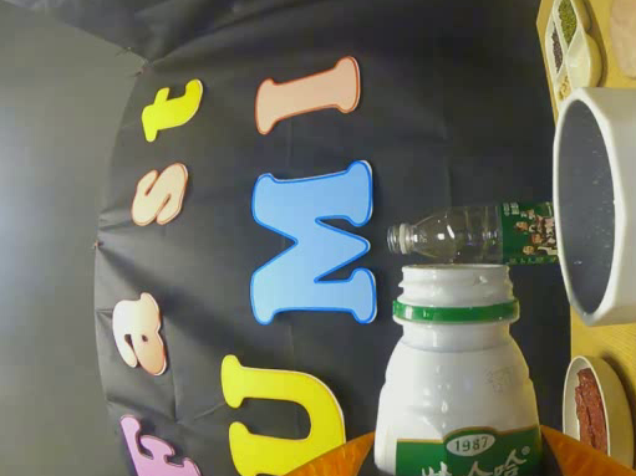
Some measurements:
Query: What's the distance to the divided dish near (571,39) from the camera position? Measure in mm. Roughly is fine.
Result: That's 351 millimeters.
Query: need distance the divided dish near (571,39) to the surface at (167,51)
Measure in mm. Roughly is fine.
Result: They're about 1285 millimeters apart.
Query: I need to know which of the surface at (167,51) and the surface at (622,126) is farther from the camera.
Result: I'd go with the surface at (167,51).
Query: Give the depth of the surface at (502,103) relative to the camera. Measure in mm. Roughly is fine.
Result: Its depth is about 780 millimeters.
Query: Checking: how far is the surface at (484,453) from my camera right now? Measure in mm. Roughly is fine.
Result: 87 millimeters or so.
